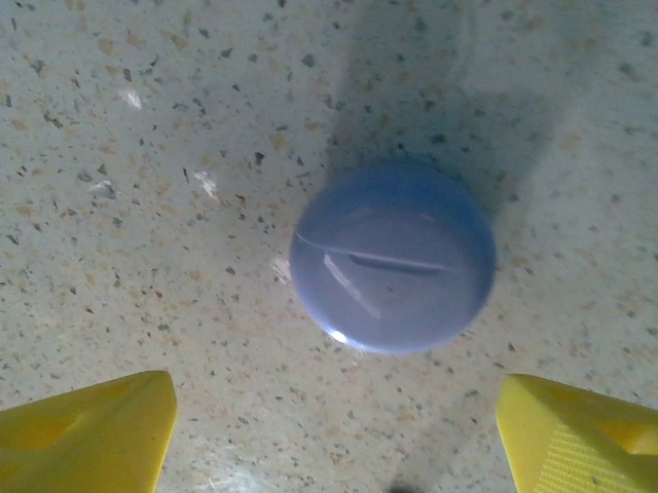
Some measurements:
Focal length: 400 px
checking depth order, point <513, 395> or point <184, 383> nearer the camera? Use a full sentence.
Between point <513, 395> and point <184, 383>, the one that comes first in depth is point <513, 395>.
Report the point-to-point distance between point <70, 424> and point <241, 112>. Use a full sentence.
From point <70, 424> to point <241, 112> it is 2.9 inches.
camera to point <204, 115> distance pls
Use a full sentence.
The depth at point <204, 115> is 3.9 inches.
Tell me if point <66, 135> is beyond 7 inches from the camera. (Y/N)
N
